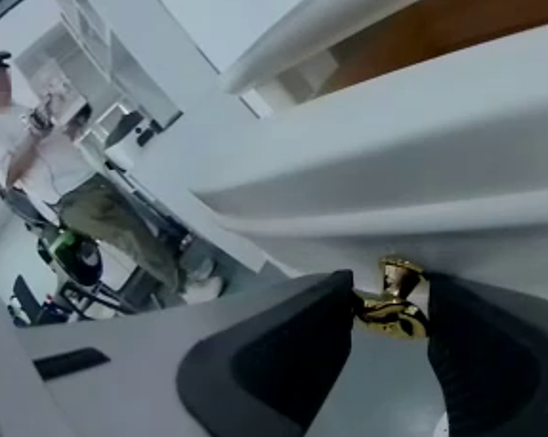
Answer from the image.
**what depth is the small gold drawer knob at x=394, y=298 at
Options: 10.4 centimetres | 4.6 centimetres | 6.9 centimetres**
10.4 centimetres

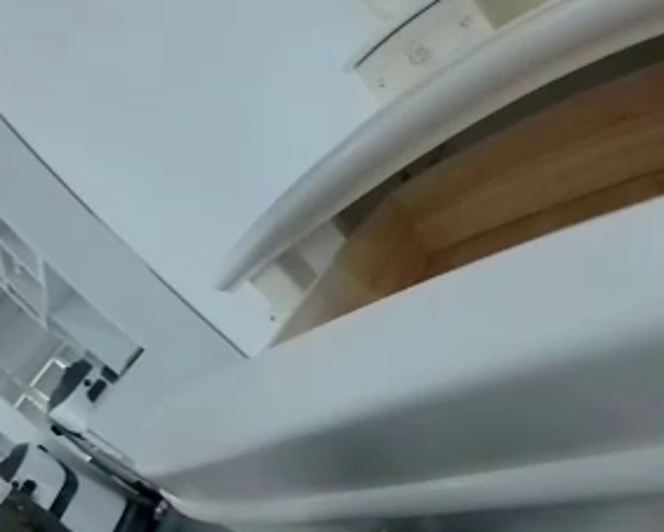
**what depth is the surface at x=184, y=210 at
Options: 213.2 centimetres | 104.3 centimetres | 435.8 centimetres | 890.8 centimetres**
104.3 centimetres

